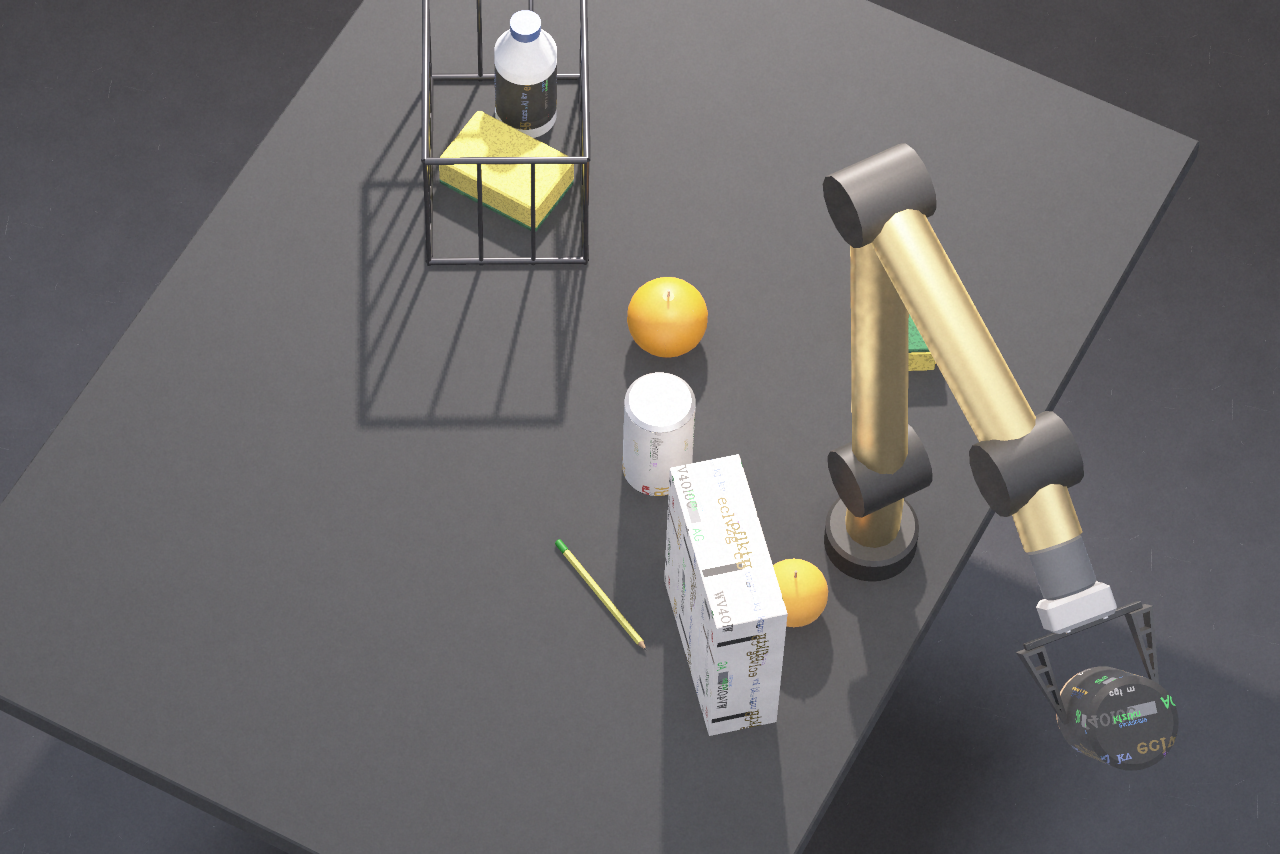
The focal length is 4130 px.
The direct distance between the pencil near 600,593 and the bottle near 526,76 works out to 0.54 m.
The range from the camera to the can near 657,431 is 3.81 m.
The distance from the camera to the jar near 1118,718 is 3.43 m.
